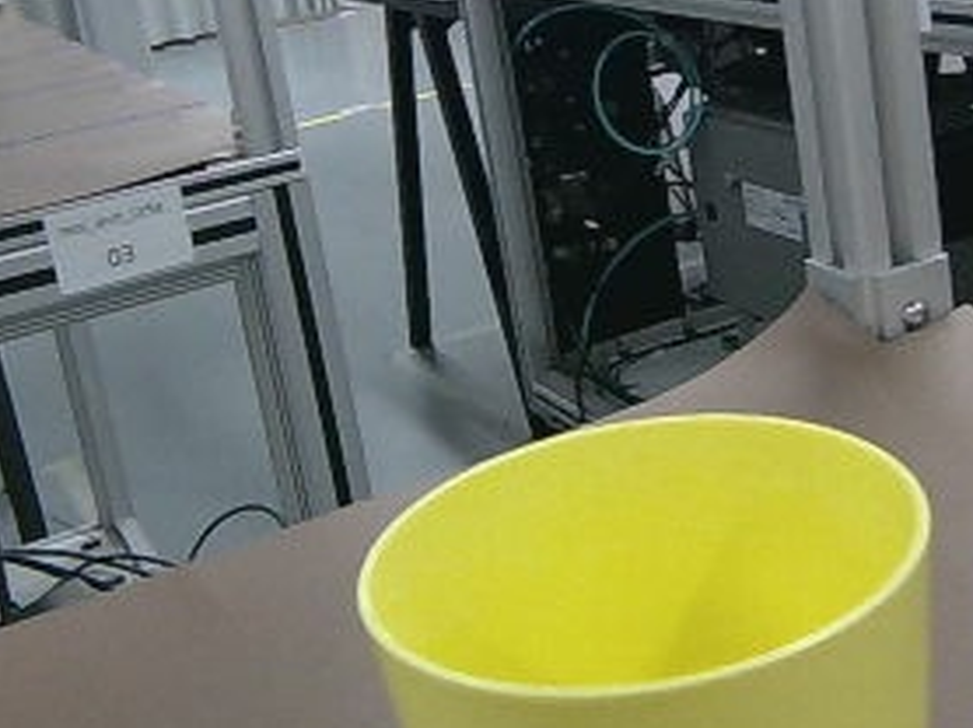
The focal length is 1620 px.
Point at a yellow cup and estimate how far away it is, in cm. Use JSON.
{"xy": [652, 628], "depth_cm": 25.9}
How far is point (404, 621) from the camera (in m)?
0.225
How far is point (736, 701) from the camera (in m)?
0.188
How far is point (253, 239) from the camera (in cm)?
101.8
